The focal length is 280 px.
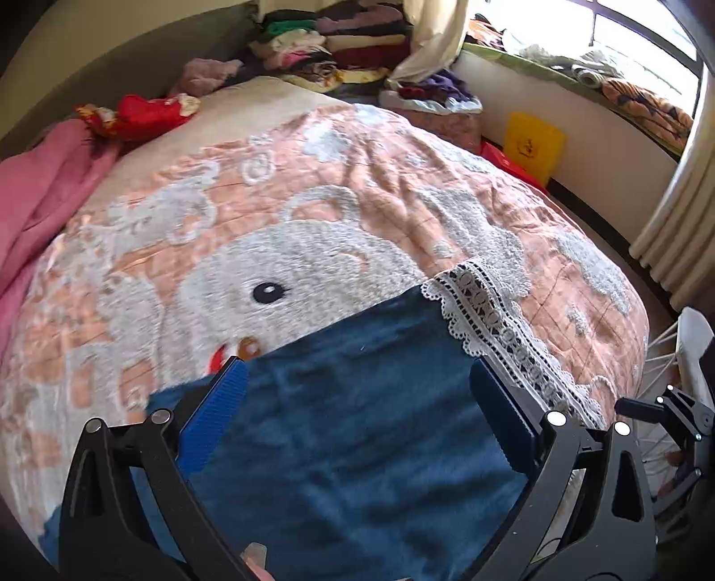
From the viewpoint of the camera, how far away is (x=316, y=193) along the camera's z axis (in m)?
0.339

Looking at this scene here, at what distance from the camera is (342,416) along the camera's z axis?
16.5 centimetres

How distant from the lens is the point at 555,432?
0.056 meters

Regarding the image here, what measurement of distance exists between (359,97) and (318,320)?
1.557m

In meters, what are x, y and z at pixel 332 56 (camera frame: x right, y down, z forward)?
(-0.136, -1.305, 1.160)

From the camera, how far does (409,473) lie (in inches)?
5.73

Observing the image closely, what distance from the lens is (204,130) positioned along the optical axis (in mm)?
594

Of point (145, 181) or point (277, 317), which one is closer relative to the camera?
point (277, 317)

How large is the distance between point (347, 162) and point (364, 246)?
18.7cm

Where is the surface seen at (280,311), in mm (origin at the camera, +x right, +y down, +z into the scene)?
(-65, 22, 230)

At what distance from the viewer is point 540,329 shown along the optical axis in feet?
0.701

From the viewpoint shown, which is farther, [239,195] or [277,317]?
[239,195]

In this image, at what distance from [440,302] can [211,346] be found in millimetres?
190

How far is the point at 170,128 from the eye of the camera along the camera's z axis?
0.656 m

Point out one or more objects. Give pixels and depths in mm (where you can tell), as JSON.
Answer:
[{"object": "lace hem", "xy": [496, 322]}, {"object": "pants", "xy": [358, 424], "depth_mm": 163}]

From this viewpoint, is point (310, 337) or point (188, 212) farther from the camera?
point (188, 212)

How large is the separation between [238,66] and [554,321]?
1747 mm

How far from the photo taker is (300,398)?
17.0 centimetres
